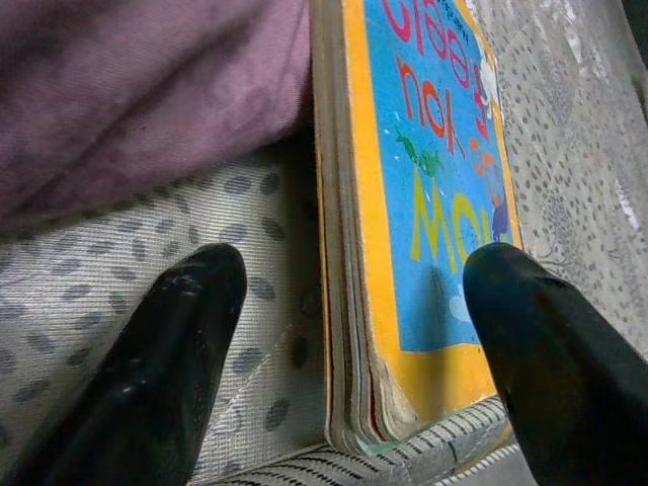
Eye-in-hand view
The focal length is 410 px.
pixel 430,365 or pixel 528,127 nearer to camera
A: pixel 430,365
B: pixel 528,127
A
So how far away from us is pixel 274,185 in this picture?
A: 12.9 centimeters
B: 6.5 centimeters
A
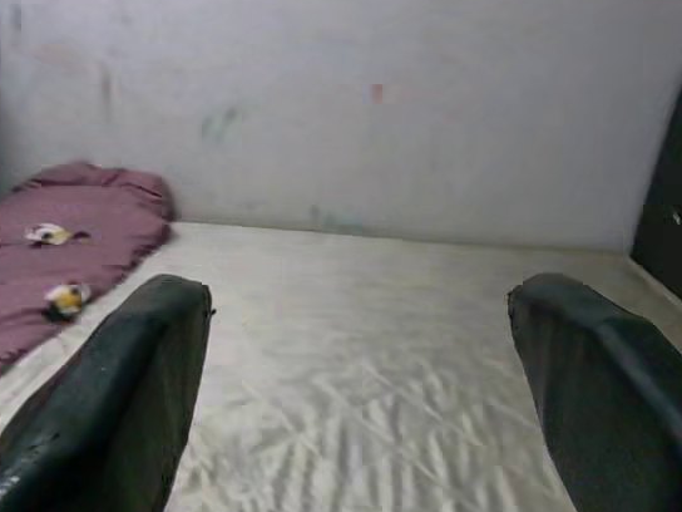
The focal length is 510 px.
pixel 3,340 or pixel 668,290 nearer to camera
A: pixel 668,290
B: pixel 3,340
B
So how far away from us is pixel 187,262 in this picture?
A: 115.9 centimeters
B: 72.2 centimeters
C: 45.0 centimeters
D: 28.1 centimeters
A
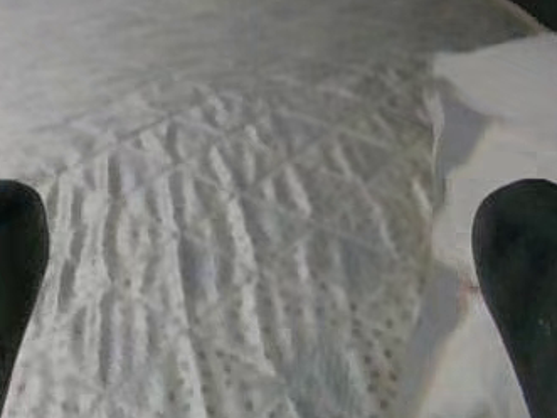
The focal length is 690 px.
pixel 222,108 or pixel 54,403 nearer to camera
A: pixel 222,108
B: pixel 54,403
B
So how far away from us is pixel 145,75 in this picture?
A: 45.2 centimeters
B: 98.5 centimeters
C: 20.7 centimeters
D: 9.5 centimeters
B
